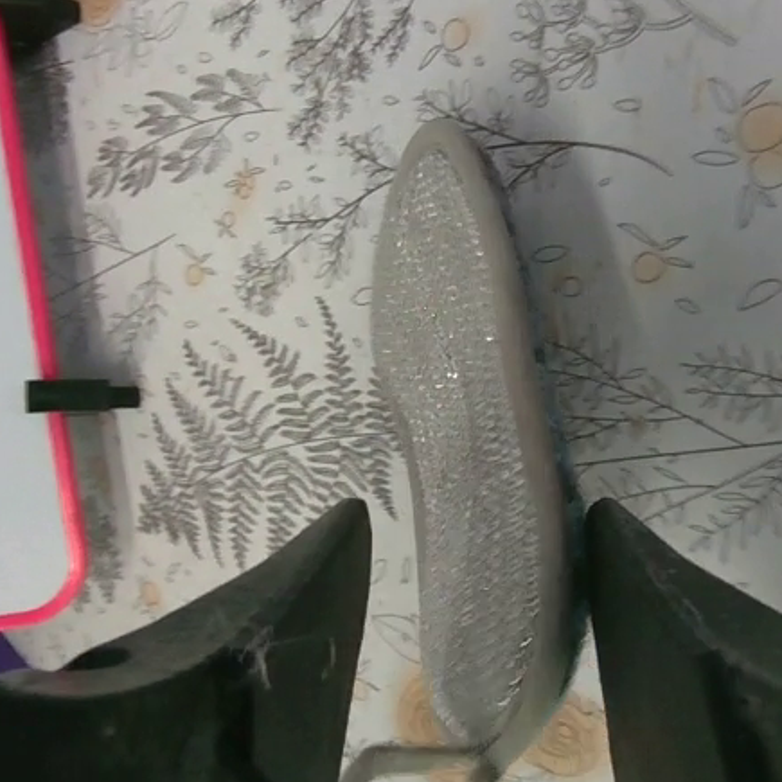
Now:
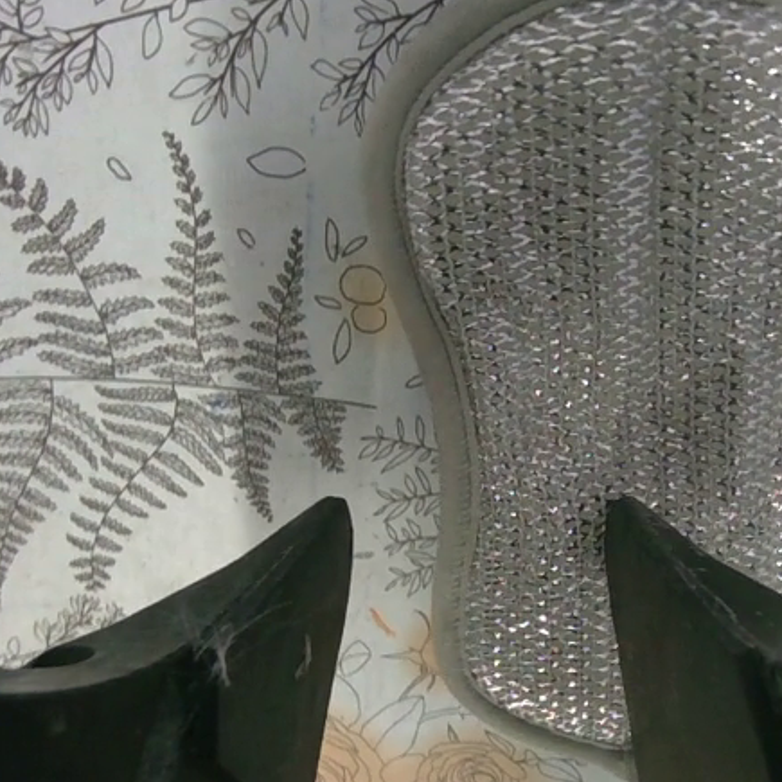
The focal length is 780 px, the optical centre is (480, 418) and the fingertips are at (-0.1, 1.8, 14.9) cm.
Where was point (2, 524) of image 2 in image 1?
[275, 540]
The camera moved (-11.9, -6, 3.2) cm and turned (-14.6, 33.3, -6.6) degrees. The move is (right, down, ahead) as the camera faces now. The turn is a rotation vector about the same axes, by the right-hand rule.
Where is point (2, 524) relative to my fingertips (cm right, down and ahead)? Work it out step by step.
Same point in image 1: (275, 540)
Lens distortion: small
Corrected for the turn = (275, 540) rotated by (14.6, -33.3, 6.6) degrees = (-393, 273)
Disparity in x = -393 - 2 = -395 px
Pixels from centre = -393 - 480 = -873 px
Depth = (focal length × move right - pixels from centre × move ahead) / disparity = (780 × (-11.9) - (-873) × 3.2) / (-395) = (-9282 - (-2793.6)) / (-395) = -6488.4 / (-395) = 16.4 cm
Right of the camera ≈ -10.2 cm
Down from the camera ≈ 2.2 cm
From the fingertips = (right, down, depth) - fingertips = (-10.2, 2.2, 16.4) - (-0.1, 1.8, 14.9) = (-10.1, 0.4, 1.5) cm
If I closed now, would that point be between the fingertips? no
